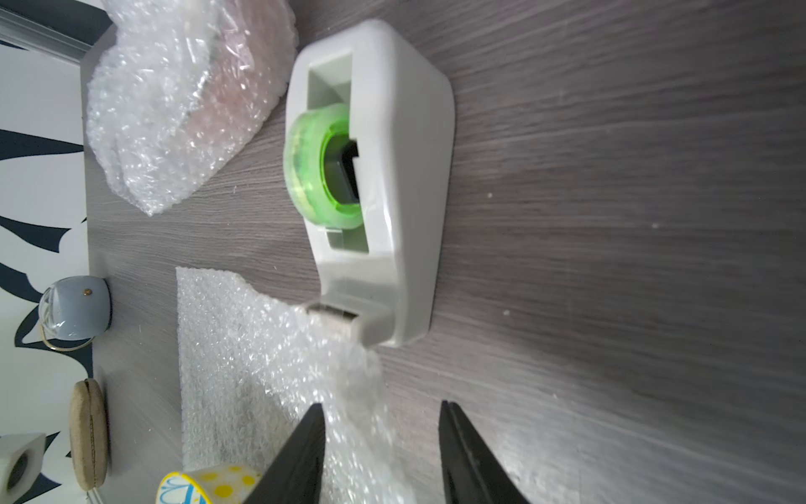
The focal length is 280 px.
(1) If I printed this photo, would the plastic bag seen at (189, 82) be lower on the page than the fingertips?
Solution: No.
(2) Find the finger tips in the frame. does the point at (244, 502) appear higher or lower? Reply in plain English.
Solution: The point at (244, 502) is lower in the frame.
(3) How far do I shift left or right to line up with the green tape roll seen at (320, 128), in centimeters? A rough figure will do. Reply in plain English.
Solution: Centering the tool tip on the green tape roll seen at (320, 128) calls for a sideways translation of 3 centimeters left.
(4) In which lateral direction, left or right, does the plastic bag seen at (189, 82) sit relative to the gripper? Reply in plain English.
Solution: To grasp the plastic bag seen at (189, 82), the jaws have to slide left.
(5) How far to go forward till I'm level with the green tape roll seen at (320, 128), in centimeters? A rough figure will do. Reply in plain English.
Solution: Along the gripper's pointing direction, the green tape roll seen at (320, 128) lies ahead of the fingertips by 5 centimeters.
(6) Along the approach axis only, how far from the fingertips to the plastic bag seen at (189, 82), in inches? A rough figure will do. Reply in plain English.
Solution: The fingertips would come level with the plastic bag seen at (189, 82) after a forward move of 3 inches.
